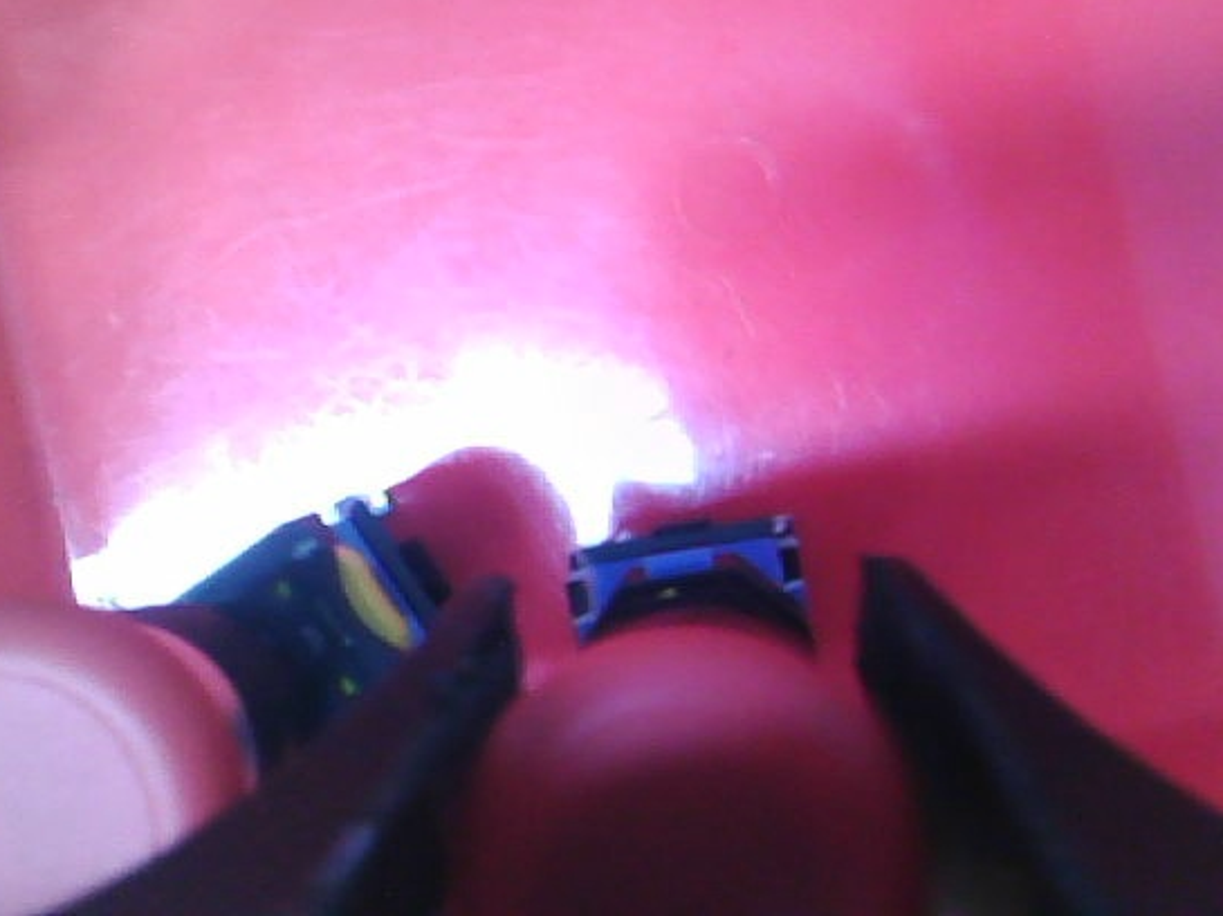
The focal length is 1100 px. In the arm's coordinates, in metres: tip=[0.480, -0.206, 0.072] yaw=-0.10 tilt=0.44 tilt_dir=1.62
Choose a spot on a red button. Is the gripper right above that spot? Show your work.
Red button: at (687, 739)
Going straight down, the gripper lands at: (707, 654)
Gap right in the picture ≈ 0.001 m
Gap up in the picture ≈ 0.000 m
Picture right, in the arm's axes = (cos(yaw), sin(yaw)) = (cos(-0.10), sin(-0.10)) = (0.995, -0.100)
Picture up, in the arm's axes = (-sin(yaw), cos(yaw)) = (0.100, 0.995)
Move = gap right * picture right + gap up * picture up = 0.001 * (0.995, -0.100) + 0.000 * (0.100, 0.995) = (0.001, 0.000) m
Goal = tip + move = (0.480, -0.206) + (0.001, 0.000) = (0.481, -0.206) m
Length of the move = sqrt(0.001^2 + 0.000^2) = 0.001 m
Lined up (within 0.02 m)? 0.001 < 0.02, so yes
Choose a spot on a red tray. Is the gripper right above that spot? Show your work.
Red tray: at (867, 176)
Going straight down, the gripper lands at: (707, 654)
Gap right in the picture ≈ 0.022 m
Gap up in the picture ≈ 0.060 m
Picture right, in the arm's axes = (cos(yaw), sin(yaw)) = (cos(-0.10), sin(-0.10)) = (0.995, -0.100)
Picture up, in the arm's axes = (-sin(yaw), cos(yaw)) = (0.100, 0.995)
Move = gap right * picture right + gap up * picture up = 0.022 * (0.995, -0.100) + 0.060 * (0.100, 0.995) = (0.028, 0.057) m
Goal = tip + move = (0.480, -0.206) + (0.028, 0.057) = (0.508, -0.149) m
Length of the move = sqrt(0.028^2 + 0.057^2) = 0.064 m
Lined up (within 0.02 m)? 0.064 >= 0.02, so no
